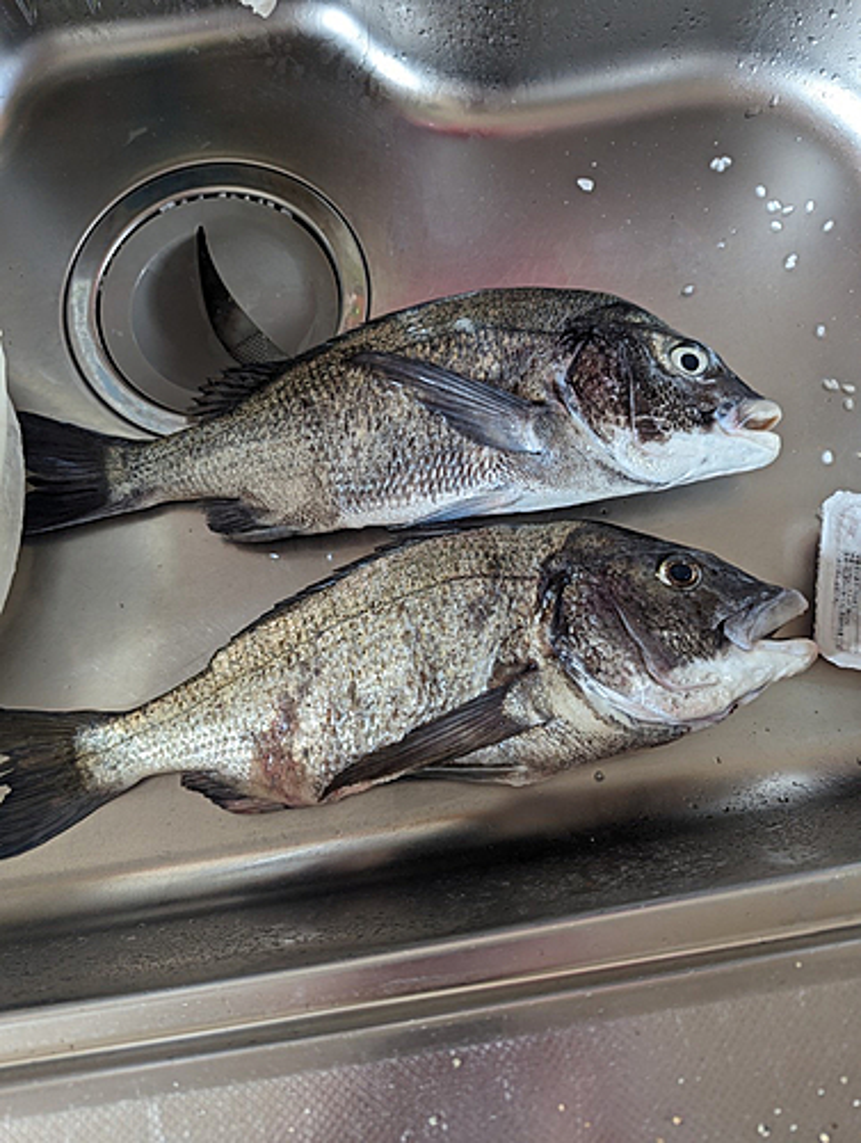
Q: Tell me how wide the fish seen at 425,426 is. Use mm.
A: about 113 millimetres
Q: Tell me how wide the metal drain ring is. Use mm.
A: about 178 millimetres
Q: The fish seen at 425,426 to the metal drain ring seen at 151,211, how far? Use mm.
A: about 249 millimetres
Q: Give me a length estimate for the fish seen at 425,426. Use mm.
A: about 396 millimetres
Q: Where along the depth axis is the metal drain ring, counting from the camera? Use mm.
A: about 799 millimetres
